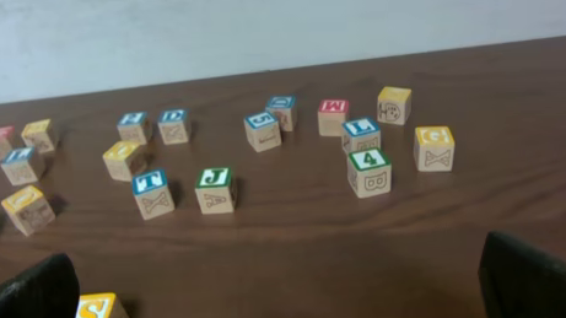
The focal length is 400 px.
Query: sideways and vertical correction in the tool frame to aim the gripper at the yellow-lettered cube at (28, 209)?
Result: Shift 21.9 centimeters to the left and 14.3 centimeters down.
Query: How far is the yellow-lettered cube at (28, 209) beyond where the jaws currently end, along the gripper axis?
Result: Approximately 22.7 centimeters.
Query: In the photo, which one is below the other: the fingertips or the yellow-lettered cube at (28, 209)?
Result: The fingertips appear below the yellow-lettered cube at (28, 209) in the photo.
